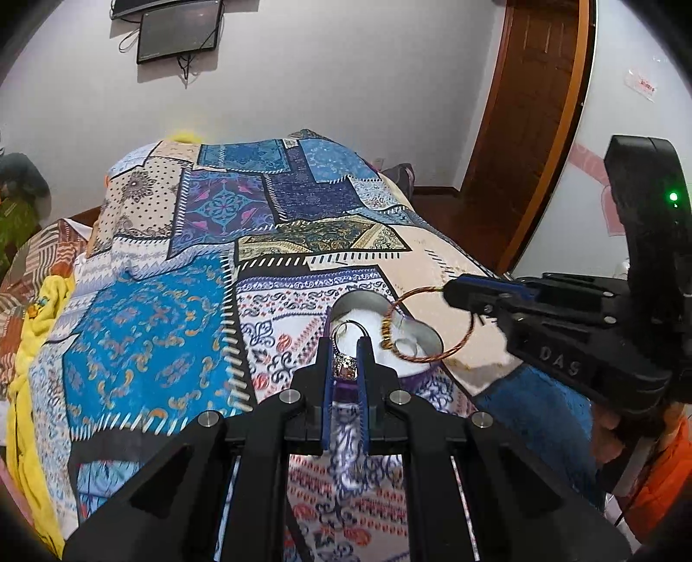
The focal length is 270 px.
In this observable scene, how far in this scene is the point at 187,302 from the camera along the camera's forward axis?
0.247 meters

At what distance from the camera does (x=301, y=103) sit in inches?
46.77

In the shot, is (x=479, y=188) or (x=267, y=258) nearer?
(x=267, y=258)

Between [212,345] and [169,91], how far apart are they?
134.6 cm

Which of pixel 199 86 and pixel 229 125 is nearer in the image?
pixel 199 86

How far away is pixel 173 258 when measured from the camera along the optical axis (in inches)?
13.73

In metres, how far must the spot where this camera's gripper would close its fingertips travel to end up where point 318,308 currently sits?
0.131

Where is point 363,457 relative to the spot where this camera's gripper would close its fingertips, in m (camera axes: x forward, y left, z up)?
(0.020, -0.012, -0.087)

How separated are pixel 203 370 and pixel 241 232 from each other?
0.284m

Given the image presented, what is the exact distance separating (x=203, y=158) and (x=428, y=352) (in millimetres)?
691

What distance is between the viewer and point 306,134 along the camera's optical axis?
0.732 meters

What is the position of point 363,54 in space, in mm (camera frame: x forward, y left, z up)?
(1089, -95, 1251)

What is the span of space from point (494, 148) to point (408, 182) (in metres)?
0.824

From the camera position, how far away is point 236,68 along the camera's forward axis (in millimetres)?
905

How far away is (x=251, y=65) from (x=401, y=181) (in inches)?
42.81

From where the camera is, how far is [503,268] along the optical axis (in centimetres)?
117.7

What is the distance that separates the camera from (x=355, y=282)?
0.294 metres

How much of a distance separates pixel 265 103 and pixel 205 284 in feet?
4.111

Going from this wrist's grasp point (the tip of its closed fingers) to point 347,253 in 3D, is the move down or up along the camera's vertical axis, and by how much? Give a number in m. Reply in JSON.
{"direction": "up", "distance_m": 0.065}

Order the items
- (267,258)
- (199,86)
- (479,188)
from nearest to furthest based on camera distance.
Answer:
(267,258) → (199,86) → (479,188)

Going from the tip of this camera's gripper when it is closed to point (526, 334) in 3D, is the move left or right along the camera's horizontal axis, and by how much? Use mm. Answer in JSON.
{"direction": "right", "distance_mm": 75}

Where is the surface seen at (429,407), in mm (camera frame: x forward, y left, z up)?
(73, -26, -40)

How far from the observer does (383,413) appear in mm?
75

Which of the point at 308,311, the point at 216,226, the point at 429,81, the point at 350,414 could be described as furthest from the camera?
the point at 429,81

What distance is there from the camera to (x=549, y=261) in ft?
3.063

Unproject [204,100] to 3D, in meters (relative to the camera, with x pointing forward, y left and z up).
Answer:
(0.945, 0.695, 0.870)
